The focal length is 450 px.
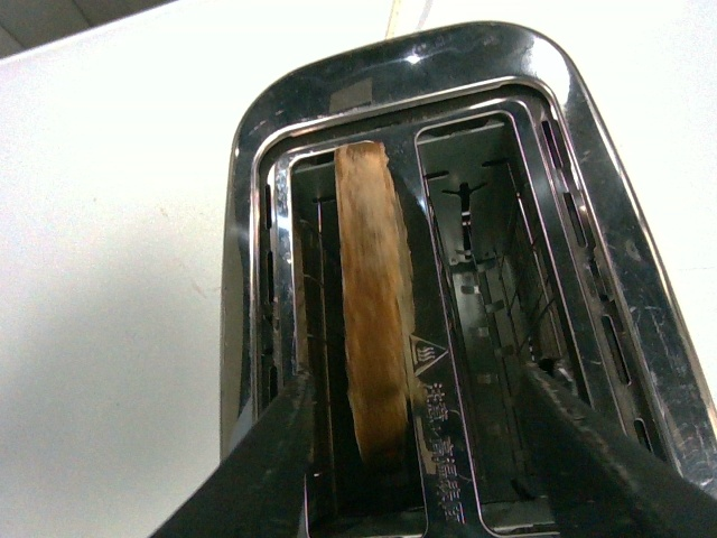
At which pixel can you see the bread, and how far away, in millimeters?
[373,325], 126 millimeters

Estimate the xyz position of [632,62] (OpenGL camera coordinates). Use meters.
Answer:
(0.232, 0.180, -0.375)

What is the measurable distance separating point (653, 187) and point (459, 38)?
237 millimetres

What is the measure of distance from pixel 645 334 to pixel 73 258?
48.9 cm

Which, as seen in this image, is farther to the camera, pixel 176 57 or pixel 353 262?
pixel 176 57

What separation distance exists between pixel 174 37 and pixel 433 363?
1.784 ft

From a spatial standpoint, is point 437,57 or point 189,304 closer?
point 437,57

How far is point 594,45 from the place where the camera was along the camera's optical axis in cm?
38.9

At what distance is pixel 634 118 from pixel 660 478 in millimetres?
378

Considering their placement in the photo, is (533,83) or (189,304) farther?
(189,304)

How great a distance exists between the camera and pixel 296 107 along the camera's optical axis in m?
0.196

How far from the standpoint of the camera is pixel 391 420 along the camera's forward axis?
130mm

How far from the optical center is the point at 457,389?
0.463 feet

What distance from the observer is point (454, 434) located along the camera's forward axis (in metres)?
0.137

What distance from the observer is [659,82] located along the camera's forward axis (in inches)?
14.32

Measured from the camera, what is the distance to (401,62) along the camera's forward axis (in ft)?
0.624

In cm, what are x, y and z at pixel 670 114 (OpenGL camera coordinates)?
(24.8, 12.7, -35.2)

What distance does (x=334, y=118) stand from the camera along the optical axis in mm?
188
